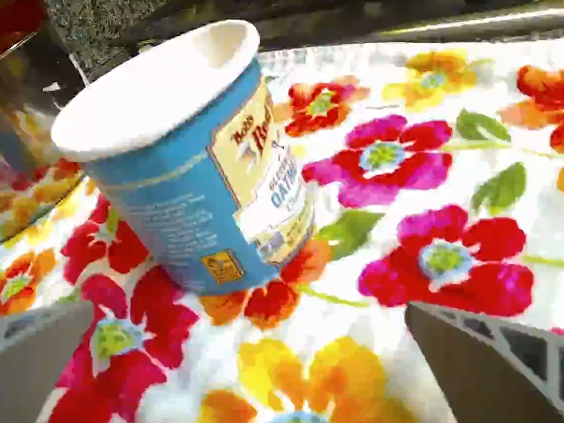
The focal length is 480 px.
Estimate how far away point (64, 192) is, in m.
0.329
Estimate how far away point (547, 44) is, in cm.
23.0
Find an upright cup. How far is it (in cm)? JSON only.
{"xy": [196, 158], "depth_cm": 15.1}
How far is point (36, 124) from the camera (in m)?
0.306
